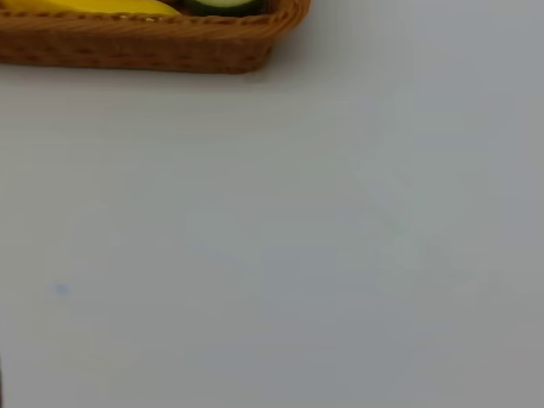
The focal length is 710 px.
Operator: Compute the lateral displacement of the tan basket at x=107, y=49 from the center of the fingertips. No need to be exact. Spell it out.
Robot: left eleven centimetres
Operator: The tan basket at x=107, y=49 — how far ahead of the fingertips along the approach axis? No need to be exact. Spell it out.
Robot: forty-one centimetres
